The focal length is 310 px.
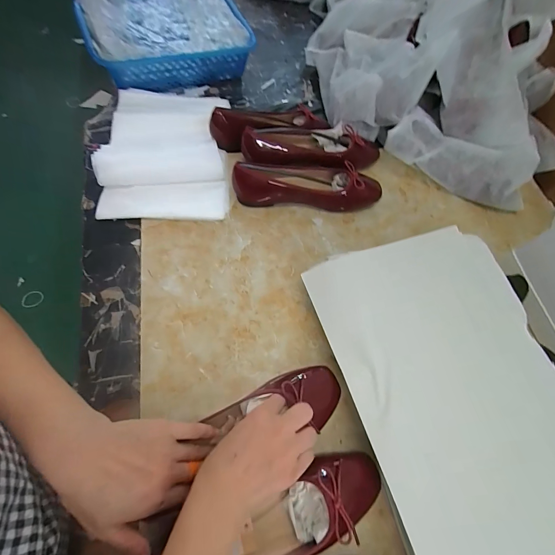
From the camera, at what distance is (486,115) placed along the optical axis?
53.8 centimetres

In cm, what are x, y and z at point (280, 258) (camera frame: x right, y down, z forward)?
(0.5, -2.9, 48.3)

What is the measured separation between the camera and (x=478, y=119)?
0.55 meters

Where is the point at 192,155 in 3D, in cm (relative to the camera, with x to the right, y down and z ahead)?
(-14.6, -20.8, 52.5)

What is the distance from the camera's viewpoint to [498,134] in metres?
0.54

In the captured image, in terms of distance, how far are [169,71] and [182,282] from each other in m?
0.46

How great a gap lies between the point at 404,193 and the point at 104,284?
1.772 feet

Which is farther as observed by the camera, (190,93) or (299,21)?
(299,21)

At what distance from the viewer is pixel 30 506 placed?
22.6cm

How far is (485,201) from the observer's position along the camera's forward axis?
0.58 metres

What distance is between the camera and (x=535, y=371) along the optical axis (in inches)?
16.61

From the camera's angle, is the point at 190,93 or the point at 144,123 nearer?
the point at 144,123

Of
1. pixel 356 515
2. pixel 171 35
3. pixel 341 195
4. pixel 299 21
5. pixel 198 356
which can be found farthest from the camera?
pixel 299 21

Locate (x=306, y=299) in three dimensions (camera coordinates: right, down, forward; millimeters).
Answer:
(43, 34, 464)

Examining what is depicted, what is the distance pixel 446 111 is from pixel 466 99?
35mm

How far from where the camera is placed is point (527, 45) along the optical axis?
0.52 metres

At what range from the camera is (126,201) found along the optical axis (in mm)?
495

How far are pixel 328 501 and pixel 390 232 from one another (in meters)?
0.41

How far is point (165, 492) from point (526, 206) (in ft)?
2.36

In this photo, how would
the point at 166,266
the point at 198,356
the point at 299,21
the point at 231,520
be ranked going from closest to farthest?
1. the point at 231,520
2. the point at 198,356
3. the point at 166,266
4. the point at 299,21

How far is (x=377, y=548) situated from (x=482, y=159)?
0.61 metres

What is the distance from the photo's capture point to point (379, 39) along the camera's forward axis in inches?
25.74

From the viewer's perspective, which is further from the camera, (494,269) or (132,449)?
(494,269)
